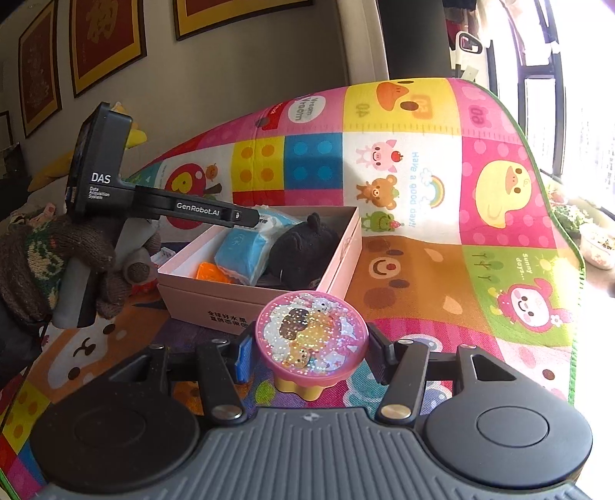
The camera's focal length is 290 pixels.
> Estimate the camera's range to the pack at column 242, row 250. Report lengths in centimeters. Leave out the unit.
33.9
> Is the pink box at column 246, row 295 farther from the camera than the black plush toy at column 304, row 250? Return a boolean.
False
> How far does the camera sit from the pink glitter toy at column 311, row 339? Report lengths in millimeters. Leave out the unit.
114
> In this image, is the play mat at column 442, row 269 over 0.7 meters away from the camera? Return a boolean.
False
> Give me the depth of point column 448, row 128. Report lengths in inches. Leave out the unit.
15.6
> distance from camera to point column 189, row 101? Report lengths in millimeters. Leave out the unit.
1180
